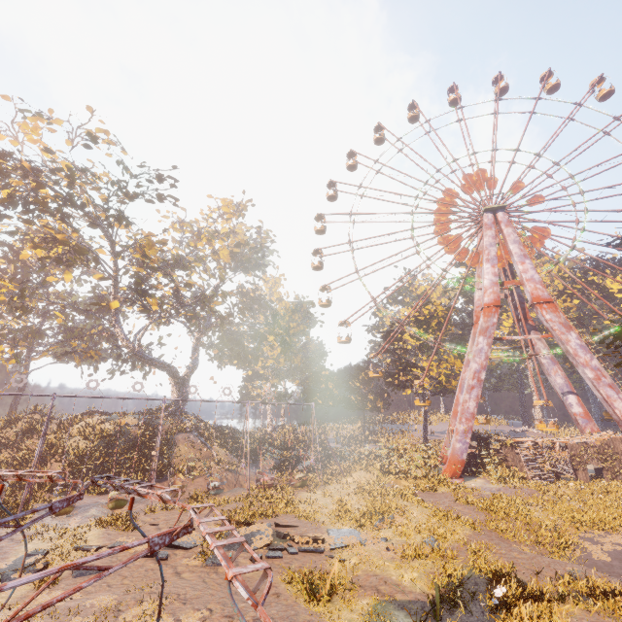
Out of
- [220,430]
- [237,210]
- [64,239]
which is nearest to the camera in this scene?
[64,239]

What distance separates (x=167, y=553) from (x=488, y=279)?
33028 millimetres

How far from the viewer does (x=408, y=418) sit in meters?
69.5

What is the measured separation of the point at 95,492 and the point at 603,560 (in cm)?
2739

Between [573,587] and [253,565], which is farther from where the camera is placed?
[573,587]

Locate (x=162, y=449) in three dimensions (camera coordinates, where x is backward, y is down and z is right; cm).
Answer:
(-2631, 1172, -1254)

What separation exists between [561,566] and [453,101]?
50.7 metres

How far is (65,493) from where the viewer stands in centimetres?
1802

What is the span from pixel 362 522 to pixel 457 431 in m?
15.0

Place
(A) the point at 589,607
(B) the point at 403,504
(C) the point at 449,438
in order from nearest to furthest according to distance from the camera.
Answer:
(A) the point at 589,607, (B) the point at 403,504, (C) the point at 449,438

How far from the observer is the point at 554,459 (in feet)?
82.8

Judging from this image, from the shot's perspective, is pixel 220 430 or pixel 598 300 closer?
pixel 220 430

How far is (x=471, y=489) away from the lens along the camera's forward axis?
70.6 ft

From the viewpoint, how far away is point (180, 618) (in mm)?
7836

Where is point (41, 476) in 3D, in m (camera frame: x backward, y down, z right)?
(-20.78, 11.07, -18.02)

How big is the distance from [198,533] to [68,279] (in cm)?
2514

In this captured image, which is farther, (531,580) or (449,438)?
(449,438)

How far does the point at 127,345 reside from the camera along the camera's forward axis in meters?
30.4

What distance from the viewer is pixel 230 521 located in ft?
47.7

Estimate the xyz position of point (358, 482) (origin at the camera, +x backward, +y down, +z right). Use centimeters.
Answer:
(-2497, 1377, 378)

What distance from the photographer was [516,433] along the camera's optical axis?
175 feet

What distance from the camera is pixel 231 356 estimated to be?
53.2 meters

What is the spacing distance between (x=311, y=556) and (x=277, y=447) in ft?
95.3
